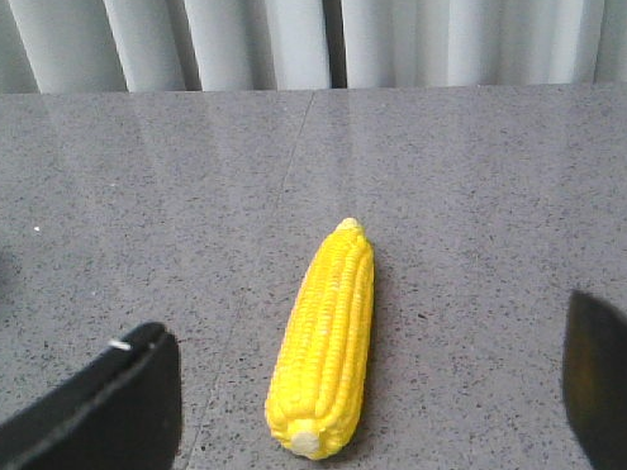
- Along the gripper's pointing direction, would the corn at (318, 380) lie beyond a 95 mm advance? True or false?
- True.
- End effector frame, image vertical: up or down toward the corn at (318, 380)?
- Down.
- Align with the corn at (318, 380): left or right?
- Left.
